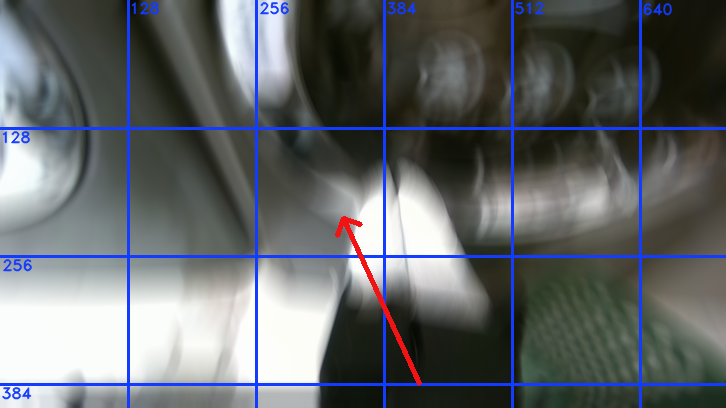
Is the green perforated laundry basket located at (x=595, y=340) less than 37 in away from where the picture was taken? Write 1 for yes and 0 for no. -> 1
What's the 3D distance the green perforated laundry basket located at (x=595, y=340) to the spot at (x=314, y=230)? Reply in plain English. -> Looks like 19.2 in.
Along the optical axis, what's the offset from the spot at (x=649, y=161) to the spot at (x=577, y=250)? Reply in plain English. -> Around 6.7 in deeper.
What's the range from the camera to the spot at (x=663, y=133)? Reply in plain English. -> 14.2 in from the camera.
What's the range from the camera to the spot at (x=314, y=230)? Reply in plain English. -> That's 21.5 in.
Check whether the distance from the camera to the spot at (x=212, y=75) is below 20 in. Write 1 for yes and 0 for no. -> 1
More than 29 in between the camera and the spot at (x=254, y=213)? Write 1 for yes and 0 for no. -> 0
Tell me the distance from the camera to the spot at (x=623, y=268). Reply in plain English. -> It's about 27.6 in away.
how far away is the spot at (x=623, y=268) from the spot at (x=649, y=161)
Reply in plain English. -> My estimate is 15.7 in.
